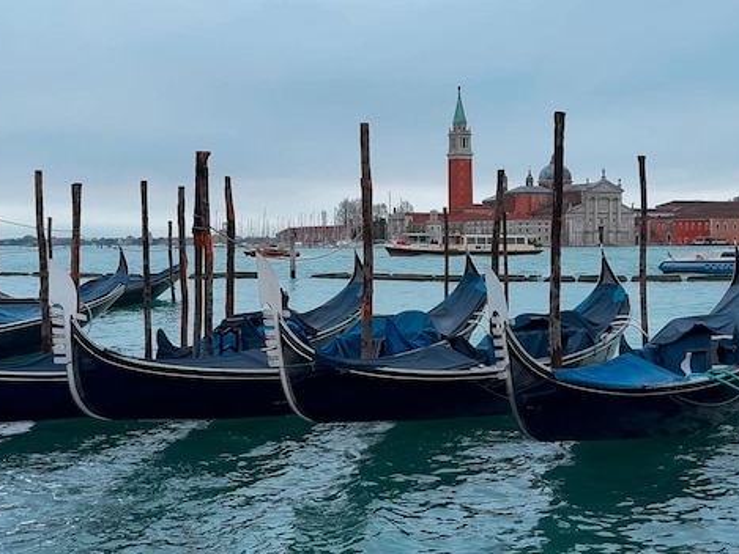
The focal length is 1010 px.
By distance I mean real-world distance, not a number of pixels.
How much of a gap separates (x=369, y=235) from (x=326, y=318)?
2.20 m

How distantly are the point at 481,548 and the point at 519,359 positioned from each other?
1.27m

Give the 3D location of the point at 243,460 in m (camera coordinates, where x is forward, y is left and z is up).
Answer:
(6.21, 0.77, -1.13)

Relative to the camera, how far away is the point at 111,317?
17.2 meters

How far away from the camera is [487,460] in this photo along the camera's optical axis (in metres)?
6.12

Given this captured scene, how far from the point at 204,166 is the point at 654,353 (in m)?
3.85

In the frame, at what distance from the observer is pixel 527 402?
5.66 meters

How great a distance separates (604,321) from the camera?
361 inches

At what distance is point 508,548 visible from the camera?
4611 millimetres

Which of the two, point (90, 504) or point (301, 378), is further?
point (301, 378)

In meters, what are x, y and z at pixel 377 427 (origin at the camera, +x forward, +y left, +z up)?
(7.02, -0.06, -1.05)

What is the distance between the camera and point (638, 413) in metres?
6.02

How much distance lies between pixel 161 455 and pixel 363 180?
2.70m

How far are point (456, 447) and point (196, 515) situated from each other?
1955 millimetres

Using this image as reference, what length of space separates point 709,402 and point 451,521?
2403 mm

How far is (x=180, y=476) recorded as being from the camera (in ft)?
19.2

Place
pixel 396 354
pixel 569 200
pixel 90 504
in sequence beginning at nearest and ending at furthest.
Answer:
pixel 90 504, pixel 396 354, pixel 569 200

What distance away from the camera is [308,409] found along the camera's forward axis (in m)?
6.36

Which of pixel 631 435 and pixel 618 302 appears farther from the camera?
pixel 618 302

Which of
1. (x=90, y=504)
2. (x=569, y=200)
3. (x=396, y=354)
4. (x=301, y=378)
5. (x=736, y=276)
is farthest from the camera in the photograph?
(x=569, y=200)

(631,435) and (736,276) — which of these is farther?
(736,276)

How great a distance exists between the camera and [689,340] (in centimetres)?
730

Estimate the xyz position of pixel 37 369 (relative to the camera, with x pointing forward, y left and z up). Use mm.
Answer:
(6696, 2190, -608)
